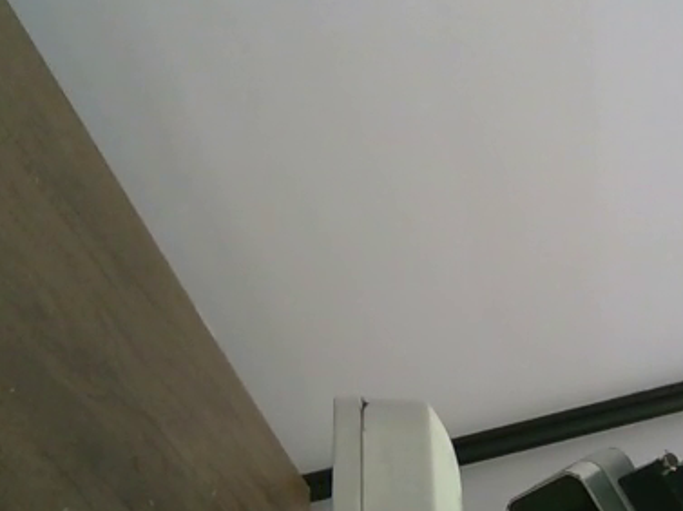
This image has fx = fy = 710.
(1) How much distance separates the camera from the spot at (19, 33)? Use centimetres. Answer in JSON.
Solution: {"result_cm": 47.8}
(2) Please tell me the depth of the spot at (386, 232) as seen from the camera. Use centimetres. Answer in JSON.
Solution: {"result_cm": 67.6}
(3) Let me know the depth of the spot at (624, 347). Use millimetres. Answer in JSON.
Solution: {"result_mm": 832}
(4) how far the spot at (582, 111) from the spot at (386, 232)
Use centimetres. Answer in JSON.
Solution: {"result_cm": 20.5}
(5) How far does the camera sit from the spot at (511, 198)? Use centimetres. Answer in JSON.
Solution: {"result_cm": 66.7}
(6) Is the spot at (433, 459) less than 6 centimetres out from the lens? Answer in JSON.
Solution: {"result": false}
